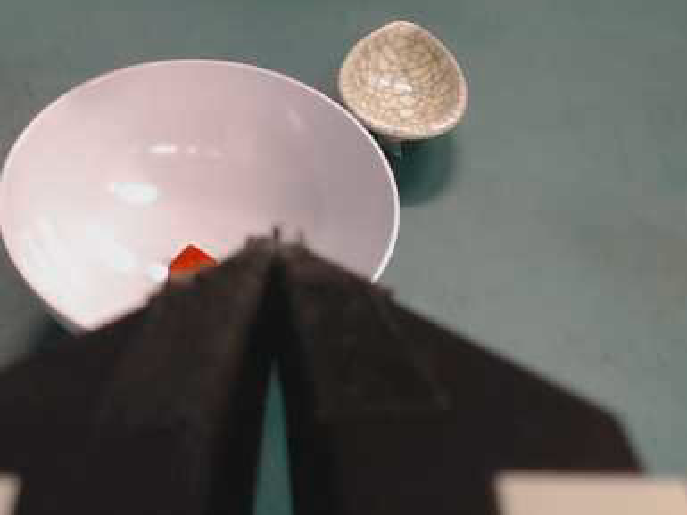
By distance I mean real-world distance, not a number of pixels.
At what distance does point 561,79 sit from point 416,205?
0.13 meters

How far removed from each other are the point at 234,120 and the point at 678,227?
217mm

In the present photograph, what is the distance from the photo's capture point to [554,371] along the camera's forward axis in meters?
0.48

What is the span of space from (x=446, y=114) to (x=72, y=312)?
0.21m

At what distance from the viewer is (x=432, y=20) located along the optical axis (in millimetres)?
629

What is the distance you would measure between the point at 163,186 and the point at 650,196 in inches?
9.27

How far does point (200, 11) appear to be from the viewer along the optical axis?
60.7 cm

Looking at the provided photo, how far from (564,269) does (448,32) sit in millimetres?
171

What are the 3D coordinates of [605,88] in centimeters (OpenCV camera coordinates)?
(13.9, -9.0, 61.0)

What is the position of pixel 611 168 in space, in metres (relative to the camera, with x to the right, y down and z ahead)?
(0.131, -0.044, 0.568)

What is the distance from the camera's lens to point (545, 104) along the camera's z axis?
0.59 m

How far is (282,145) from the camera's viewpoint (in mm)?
484

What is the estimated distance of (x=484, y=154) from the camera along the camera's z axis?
1.846 feet

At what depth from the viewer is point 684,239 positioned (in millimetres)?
542

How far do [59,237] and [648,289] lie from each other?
260 millimetres

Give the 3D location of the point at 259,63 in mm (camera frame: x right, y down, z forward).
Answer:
(-43, -101, 585)

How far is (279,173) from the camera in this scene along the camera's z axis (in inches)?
19.15

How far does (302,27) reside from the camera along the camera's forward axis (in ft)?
2.00
